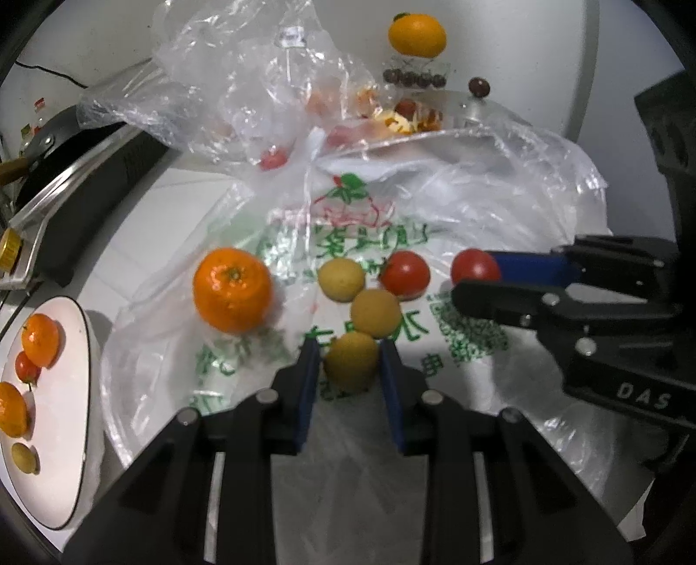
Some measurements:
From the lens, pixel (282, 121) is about 21.3 cm away.
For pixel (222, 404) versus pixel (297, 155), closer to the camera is pixel (222, 404).
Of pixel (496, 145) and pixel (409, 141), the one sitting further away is pixel (409, 141).
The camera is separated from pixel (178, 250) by 17.9 cm.
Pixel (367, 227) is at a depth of 18.1 cm.
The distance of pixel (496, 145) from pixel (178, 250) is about 24.1 cm.
